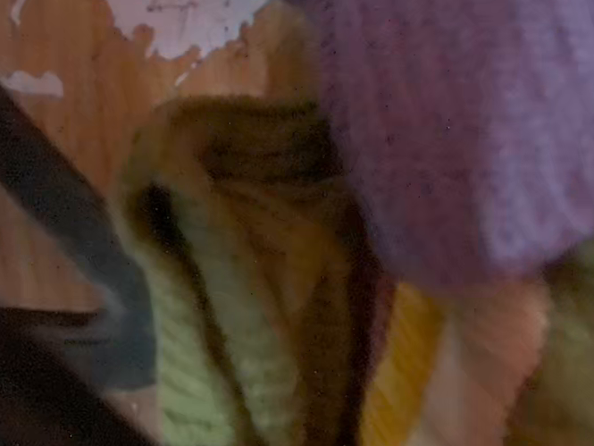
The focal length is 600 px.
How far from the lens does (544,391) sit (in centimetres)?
7.6

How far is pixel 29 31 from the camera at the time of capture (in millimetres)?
104

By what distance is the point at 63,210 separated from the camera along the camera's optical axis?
90 millimetres

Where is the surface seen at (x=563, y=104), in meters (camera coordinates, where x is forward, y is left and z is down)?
(0.059, -0.025, -0.011)

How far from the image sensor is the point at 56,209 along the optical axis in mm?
90

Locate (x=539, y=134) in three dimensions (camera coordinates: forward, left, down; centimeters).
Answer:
(6.0, -2.3, -0.8)

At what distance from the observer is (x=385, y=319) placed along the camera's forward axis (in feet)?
0.270

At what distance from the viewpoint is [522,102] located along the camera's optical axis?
0.195 ft

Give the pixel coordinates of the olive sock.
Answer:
(593, 415)

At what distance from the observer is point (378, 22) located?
6.3cm

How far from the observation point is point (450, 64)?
6.1cm
